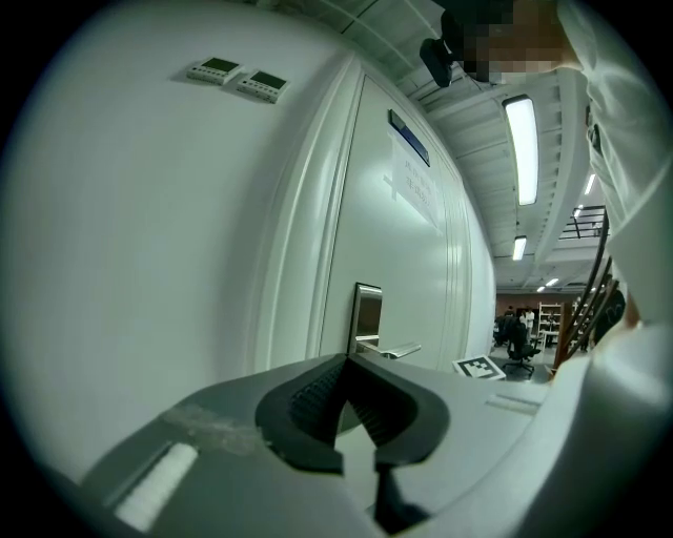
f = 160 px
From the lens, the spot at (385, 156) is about 37.6 cm away.
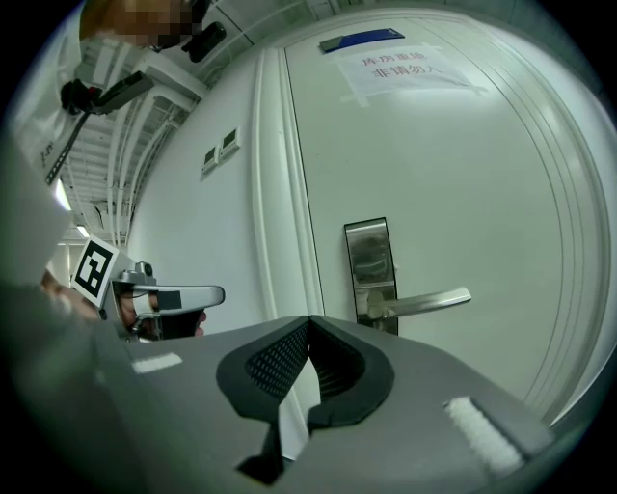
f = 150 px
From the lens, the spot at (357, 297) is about 22.3 cm away.
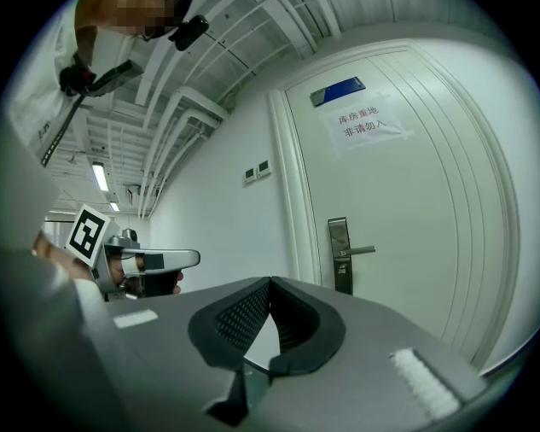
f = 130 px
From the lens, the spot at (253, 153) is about 75.3 cm away.
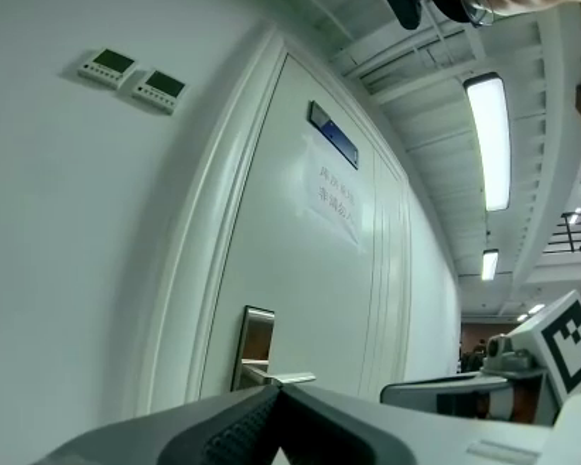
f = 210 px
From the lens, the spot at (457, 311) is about 274.5 cm away.
